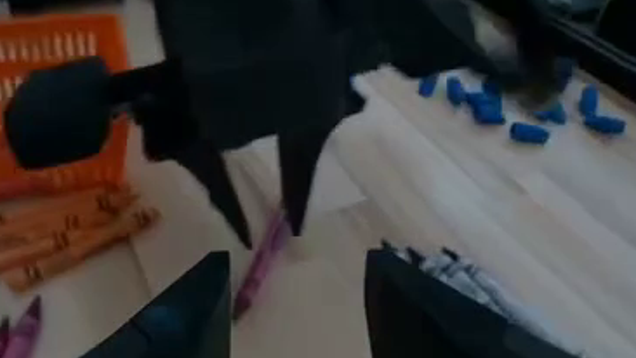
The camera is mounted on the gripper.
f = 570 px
depth to the surface at [169, 233] = 0.292 meters
distance from camera to the surface at [477, 232] = 0.328 meters
magenta crayon pixel = [261, 261]
